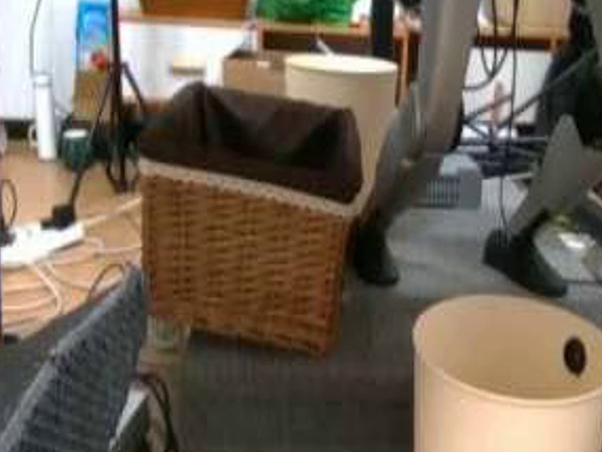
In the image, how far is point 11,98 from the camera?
8.861 feet

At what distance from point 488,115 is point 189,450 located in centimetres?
173.5

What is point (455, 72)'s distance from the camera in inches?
42.00

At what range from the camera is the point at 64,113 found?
104.27 inches

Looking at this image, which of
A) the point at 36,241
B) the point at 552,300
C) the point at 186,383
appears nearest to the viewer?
the point at 186,383

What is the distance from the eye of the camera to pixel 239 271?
101.4 cm

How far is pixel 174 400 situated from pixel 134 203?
1.13 metres

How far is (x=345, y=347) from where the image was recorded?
1076mm

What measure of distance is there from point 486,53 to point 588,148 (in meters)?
1.39

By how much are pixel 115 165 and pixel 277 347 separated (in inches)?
54.76

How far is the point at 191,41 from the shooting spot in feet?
7.75

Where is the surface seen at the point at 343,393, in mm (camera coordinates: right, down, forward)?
(64, 187, 1002)

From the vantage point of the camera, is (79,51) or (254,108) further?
(79,51)

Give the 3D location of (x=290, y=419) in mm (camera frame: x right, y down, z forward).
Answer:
(-14, 215, 1009)

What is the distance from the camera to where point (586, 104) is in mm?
1119

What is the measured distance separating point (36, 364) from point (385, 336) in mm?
1039

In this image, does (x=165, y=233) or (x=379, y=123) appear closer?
(x=165, y=233)

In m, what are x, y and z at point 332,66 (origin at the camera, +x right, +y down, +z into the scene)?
(0.068, -0.243, 1.422)

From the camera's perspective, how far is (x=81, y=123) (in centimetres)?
244.0

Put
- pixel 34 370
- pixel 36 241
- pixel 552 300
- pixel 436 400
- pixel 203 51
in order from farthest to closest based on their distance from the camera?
pixel 203 51
pixel 36 241
pixel 552 300
pixel 436 400
pixel 34 370

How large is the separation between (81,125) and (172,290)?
1.54 m

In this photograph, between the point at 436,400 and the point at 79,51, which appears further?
the point at 79,51

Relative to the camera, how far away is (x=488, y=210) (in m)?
1.72
